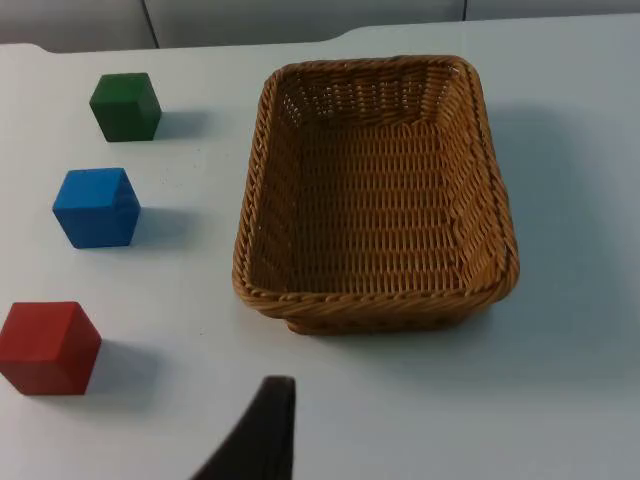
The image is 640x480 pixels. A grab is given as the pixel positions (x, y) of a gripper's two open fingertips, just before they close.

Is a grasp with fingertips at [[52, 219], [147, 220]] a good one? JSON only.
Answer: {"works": true}

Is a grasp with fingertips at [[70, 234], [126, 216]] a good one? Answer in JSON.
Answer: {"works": false, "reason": "too_narrow"}

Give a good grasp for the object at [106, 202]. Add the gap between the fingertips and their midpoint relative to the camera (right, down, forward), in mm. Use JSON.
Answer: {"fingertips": [[55, 239], [143, 187]], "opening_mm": 89, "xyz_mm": [-194, -40, 546]}

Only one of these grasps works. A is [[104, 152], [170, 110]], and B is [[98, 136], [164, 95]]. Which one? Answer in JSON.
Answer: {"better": "B", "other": "slips"}

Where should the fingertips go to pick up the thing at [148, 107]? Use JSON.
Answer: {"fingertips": [[87, 125], [166, 98]]}

